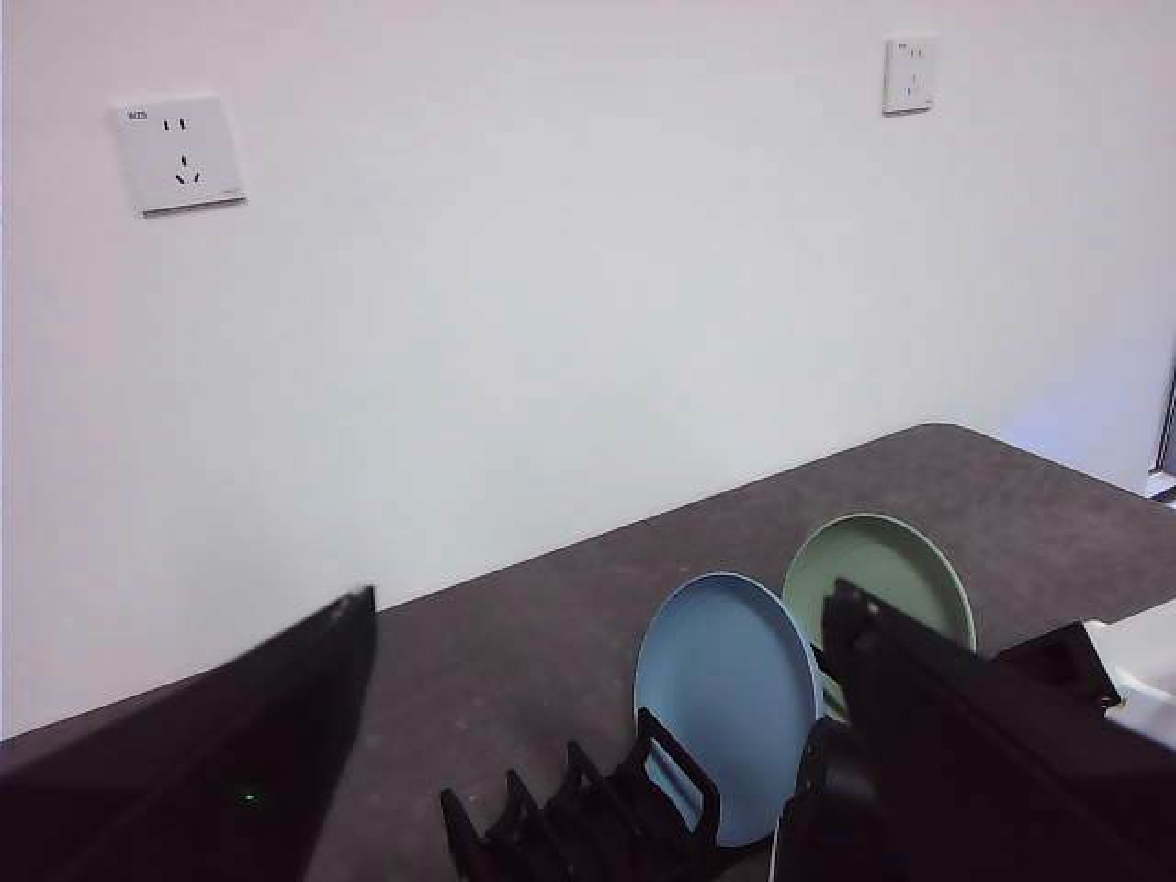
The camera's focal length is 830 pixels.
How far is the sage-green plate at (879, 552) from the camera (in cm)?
76.4
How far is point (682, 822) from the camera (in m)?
0.644
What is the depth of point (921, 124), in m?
1.104
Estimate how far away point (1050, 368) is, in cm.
142.1
